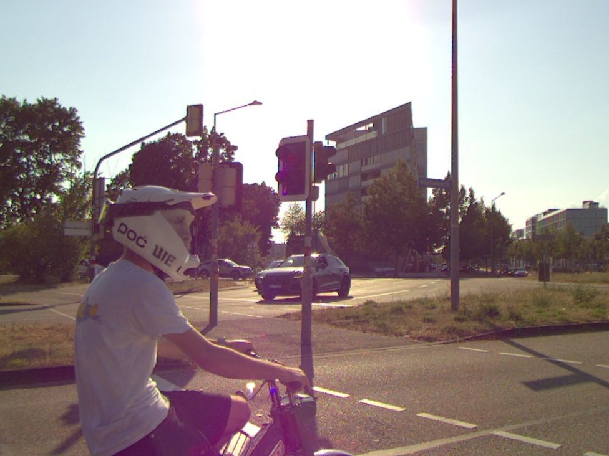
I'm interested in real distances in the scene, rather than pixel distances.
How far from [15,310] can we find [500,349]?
1190cm

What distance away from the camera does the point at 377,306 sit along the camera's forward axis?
13.6m

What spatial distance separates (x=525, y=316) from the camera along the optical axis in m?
12.0

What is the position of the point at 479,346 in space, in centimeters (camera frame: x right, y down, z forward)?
(265, 173, 944)

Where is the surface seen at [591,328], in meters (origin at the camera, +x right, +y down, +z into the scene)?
(5.38, 1.82, 11.75)

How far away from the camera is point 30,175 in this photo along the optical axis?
75764 millimetres

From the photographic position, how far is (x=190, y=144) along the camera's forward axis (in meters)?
67.7

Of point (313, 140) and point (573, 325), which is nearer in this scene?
point (313, 140)

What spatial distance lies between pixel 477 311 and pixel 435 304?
169cm

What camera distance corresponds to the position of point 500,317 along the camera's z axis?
11.8 meters

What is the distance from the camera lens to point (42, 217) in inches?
1223

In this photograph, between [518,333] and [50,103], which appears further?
[50,103]

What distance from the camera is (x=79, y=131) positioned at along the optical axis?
72.3m

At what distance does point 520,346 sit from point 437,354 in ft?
5.68

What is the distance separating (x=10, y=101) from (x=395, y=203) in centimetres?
4492

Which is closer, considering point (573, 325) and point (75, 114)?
point (573, 325)

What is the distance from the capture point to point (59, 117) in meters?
69.5

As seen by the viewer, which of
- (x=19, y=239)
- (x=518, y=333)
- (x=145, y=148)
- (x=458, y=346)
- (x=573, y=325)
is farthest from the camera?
(x=145, y=148)

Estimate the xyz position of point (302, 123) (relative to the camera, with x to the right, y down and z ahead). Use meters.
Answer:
(-0.05, -1.63, 9.96)

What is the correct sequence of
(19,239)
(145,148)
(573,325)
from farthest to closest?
1. (145,148)
2. (19,239)
3. (573,325)

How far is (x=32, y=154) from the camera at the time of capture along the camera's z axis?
67.3 m

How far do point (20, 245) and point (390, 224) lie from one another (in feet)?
150

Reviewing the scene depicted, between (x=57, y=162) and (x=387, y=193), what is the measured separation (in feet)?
130
